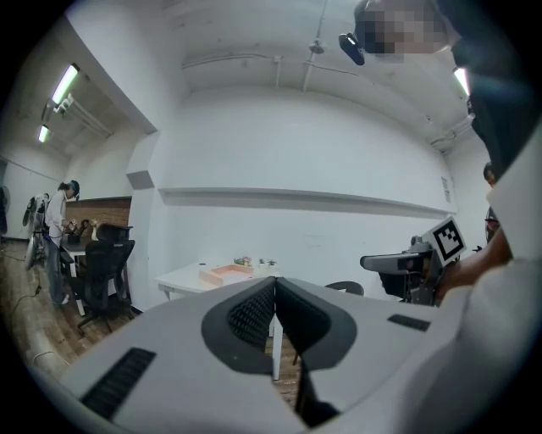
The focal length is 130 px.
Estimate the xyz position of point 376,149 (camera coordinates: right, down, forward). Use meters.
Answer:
(1.344, -0.863, 1.285)

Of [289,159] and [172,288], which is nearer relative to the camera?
[172,288]

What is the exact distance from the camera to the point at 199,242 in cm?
119.1

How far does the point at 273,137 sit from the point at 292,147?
0.234 m

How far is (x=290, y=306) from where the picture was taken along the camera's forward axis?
0.083 meters

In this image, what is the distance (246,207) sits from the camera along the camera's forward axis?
4.130ft

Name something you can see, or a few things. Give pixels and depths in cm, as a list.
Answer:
- table (183,275): 75.0 cm

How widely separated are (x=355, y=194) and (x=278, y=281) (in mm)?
1378

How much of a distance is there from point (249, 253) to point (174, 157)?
1338 mm

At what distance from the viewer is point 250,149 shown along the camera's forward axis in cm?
118.2

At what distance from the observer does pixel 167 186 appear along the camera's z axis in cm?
110.0

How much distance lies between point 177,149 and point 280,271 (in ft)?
5.700

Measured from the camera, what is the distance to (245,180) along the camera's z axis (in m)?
1.132

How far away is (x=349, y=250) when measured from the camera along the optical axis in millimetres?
1243

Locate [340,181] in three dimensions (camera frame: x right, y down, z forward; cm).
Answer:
(67.2, -34.2, 117.6)

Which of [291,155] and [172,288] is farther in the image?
[291,155]

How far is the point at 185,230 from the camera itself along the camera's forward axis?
47.24 inches

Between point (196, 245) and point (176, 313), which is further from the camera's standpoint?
point (196, 245)
